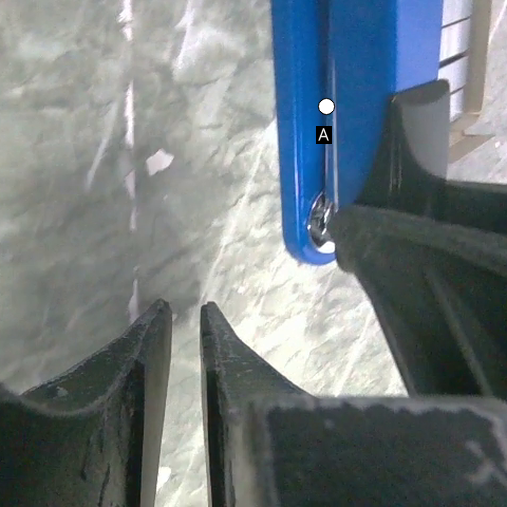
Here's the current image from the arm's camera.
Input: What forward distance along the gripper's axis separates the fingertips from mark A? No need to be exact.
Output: Still 5 centimetres.
